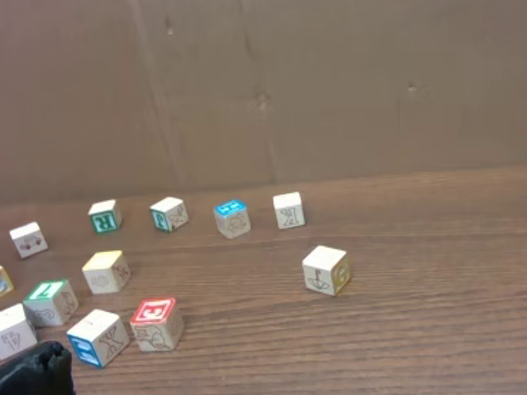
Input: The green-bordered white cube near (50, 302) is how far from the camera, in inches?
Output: 16.4 in
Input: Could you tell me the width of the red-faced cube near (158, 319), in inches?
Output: 1.5 in
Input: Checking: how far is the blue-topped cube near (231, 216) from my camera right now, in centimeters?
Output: 52.1 cm
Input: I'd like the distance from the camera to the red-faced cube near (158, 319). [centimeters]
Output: 36.5 cm
